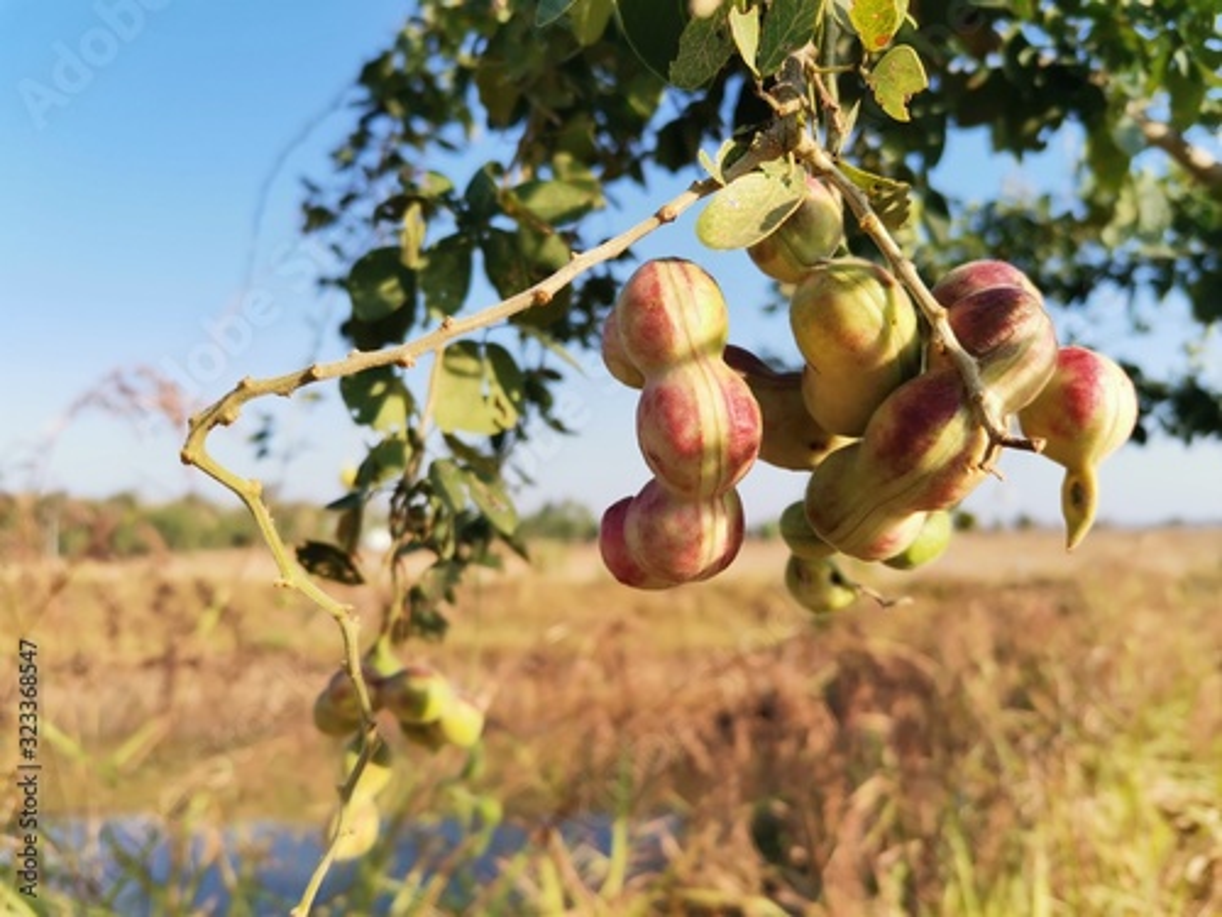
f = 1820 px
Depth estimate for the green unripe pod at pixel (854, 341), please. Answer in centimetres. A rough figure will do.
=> 32
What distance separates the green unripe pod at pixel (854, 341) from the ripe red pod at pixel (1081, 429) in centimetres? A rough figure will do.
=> 5
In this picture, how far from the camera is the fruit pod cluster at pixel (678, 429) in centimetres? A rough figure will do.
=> 32
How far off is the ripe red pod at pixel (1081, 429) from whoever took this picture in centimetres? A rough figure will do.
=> 34
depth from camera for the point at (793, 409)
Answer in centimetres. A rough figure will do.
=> 35
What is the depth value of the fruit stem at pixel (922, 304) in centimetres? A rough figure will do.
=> 31
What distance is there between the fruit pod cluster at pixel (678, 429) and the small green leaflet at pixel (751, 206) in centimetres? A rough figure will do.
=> 4
